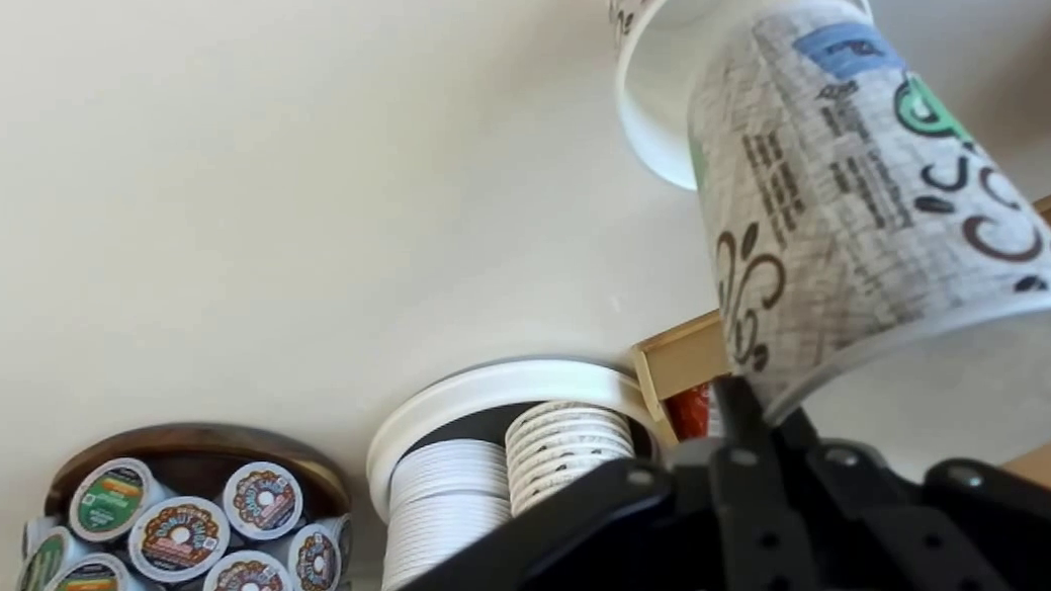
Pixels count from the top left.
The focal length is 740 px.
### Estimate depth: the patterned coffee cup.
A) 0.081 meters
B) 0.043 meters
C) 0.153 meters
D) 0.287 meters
C

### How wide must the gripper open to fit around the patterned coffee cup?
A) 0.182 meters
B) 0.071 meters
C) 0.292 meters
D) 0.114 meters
B

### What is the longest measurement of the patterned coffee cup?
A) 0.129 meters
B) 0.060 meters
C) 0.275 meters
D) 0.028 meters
A

